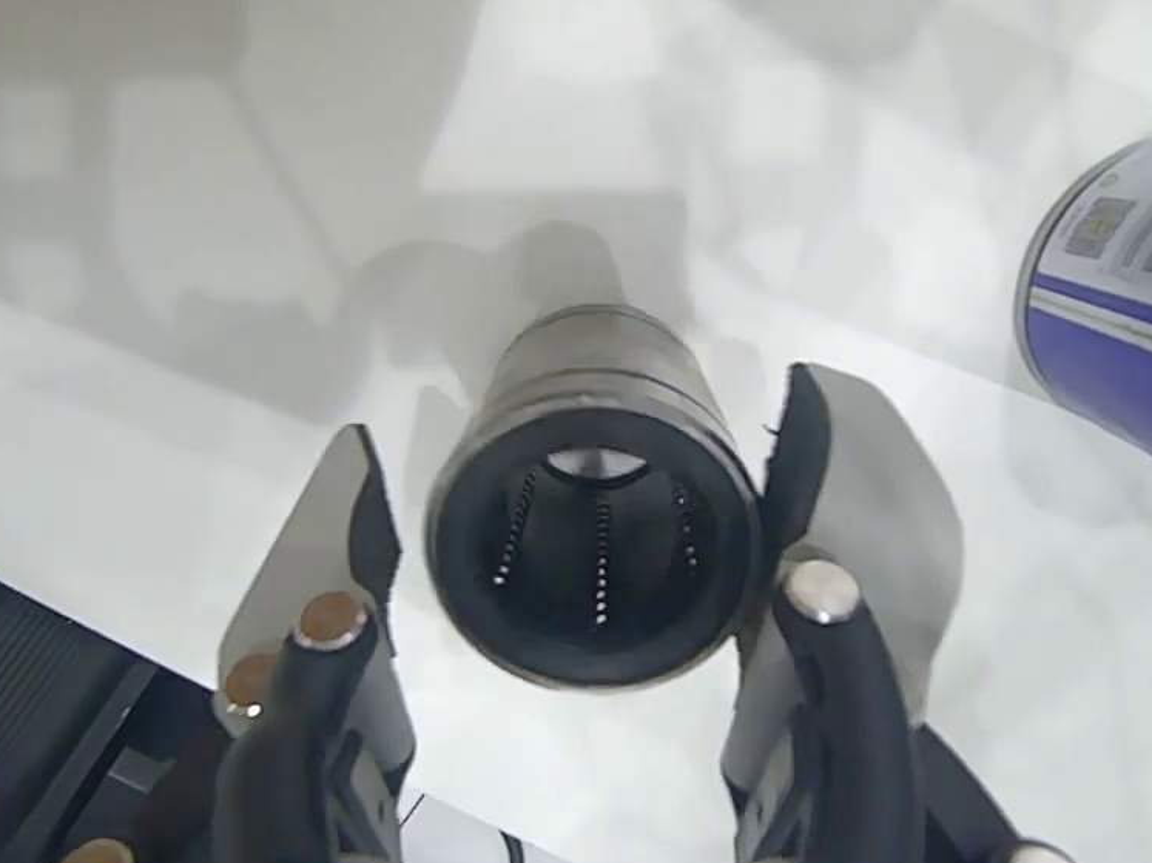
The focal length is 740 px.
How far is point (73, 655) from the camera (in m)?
0.540
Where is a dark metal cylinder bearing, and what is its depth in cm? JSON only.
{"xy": [639, 594], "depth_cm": 11.6}
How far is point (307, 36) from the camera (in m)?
0.147
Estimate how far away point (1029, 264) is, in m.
0.159
